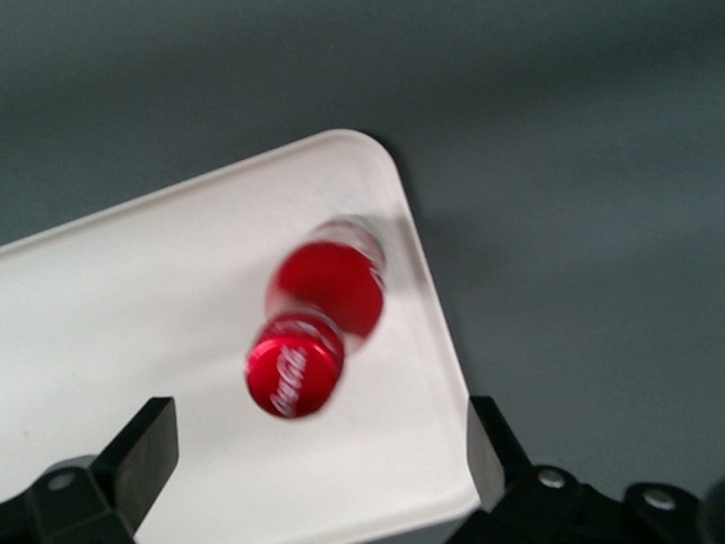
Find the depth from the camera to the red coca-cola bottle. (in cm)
Its depth is about 20.5 cm.
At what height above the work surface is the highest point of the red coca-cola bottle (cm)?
Its top is 15.7 cm up.
